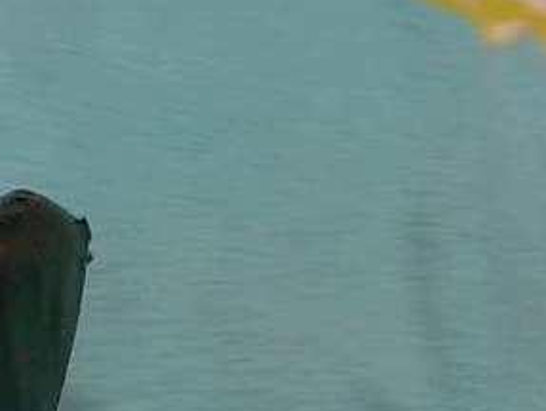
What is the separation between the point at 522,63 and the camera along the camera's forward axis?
0.691 ft

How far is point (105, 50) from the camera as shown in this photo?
163 mm

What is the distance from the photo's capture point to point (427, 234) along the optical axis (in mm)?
163

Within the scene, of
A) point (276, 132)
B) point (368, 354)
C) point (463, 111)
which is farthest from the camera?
point (463, 111)

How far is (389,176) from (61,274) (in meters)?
0.093

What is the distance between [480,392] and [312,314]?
0.114 ft

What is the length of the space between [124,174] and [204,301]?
30 millimetres

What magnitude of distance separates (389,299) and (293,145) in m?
0.039

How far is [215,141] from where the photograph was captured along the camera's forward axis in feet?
0.520

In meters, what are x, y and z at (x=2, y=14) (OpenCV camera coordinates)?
(-0.056, -0.039, 0.159)

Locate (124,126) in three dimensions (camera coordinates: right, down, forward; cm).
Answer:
(-2.9, -1.5, 15.3)

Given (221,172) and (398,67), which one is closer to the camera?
(221,172)

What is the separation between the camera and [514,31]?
0.219 metres

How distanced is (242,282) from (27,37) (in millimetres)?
68

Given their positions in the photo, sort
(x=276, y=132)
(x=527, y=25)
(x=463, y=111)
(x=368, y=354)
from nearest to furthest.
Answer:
(x=368, y=354)
(x=276, y=132)
(x=463, y=111)
(x=527, y=25)

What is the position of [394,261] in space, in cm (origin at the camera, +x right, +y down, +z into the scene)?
(2.5, 1.1, 15.6)

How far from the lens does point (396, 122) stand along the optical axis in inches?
7.06

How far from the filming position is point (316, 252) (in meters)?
0.151

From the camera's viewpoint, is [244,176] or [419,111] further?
[419,111]

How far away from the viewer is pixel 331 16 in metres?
0.194

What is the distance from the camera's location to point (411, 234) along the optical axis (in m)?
0.161
